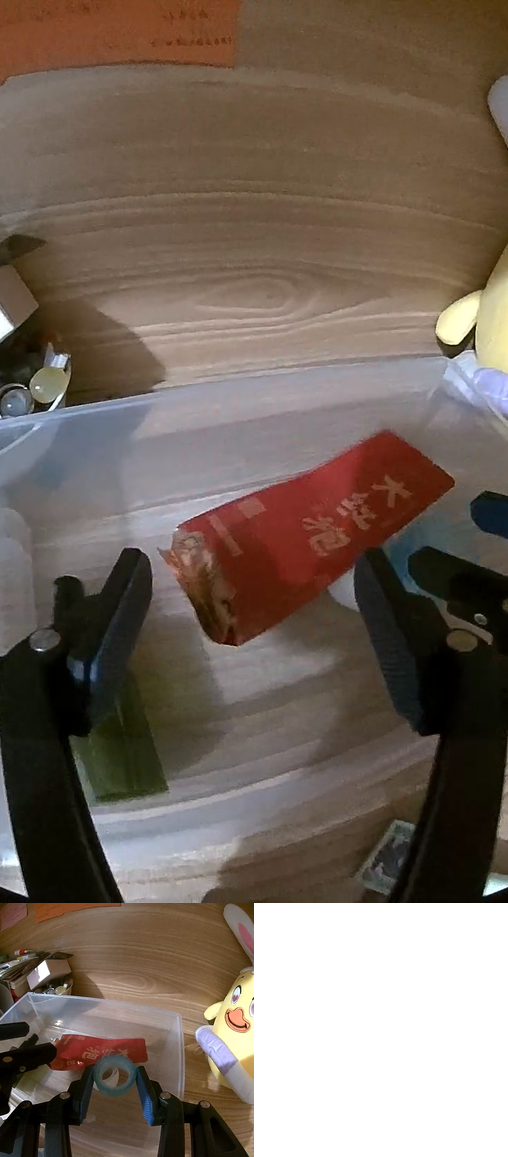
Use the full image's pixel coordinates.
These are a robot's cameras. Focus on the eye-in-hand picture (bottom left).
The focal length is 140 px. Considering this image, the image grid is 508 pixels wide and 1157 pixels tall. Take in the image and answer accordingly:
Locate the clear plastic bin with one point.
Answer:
(180, 1045)

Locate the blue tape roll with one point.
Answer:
(115, 1078)

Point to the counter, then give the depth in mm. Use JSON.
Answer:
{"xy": [138, 979], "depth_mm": 247}

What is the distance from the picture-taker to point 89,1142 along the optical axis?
111 millimetres

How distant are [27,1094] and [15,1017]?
5.14 inches

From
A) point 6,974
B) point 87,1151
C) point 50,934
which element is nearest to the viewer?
point 87,1151

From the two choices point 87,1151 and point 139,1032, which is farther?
point 139,1032

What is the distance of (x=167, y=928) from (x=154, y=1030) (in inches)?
6.63

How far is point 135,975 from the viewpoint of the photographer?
0.796ft

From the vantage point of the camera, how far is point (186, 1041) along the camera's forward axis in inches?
9.09

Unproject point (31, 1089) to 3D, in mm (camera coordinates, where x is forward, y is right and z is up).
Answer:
(146, -137, -87)

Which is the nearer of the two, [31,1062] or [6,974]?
[31,1062]

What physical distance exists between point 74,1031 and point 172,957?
21.9 cm

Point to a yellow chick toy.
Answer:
(247,1034)

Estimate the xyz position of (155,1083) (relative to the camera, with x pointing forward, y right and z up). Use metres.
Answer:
(0.093, 0.022, -0.039)

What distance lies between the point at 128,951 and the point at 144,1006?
12.1 cm

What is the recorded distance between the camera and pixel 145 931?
0.181 metres

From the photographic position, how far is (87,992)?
0.971 ft

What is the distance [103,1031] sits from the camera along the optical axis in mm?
215

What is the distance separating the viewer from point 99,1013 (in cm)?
18.8

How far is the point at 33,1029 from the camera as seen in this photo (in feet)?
0.706
